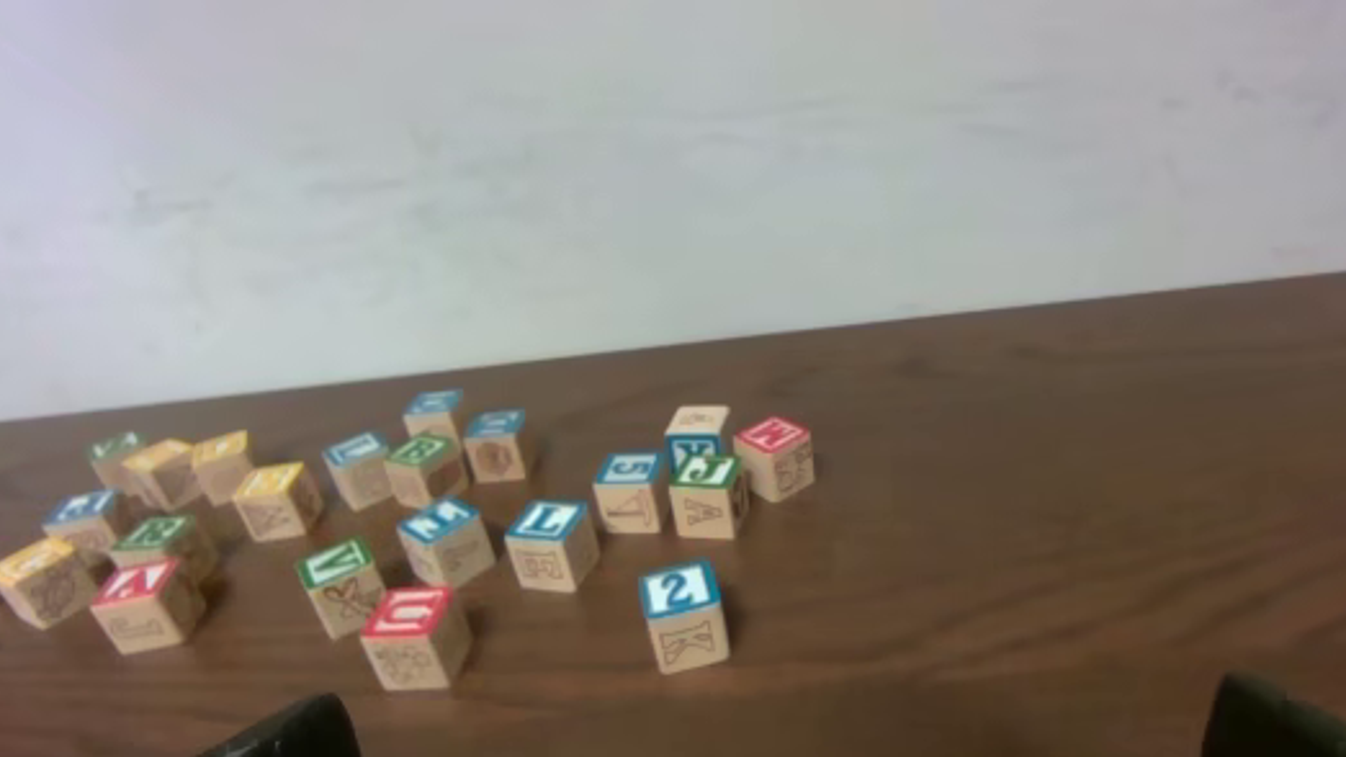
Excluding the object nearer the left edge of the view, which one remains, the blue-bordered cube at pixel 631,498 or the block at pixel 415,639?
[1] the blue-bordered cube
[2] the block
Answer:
1
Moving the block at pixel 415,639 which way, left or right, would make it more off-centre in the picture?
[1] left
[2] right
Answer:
1
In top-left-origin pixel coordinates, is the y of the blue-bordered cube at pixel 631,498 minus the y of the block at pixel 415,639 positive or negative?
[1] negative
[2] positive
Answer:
1
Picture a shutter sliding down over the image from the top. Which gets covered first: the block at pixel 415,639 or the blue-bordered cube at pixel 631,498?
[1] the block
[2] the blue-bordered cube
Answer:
2
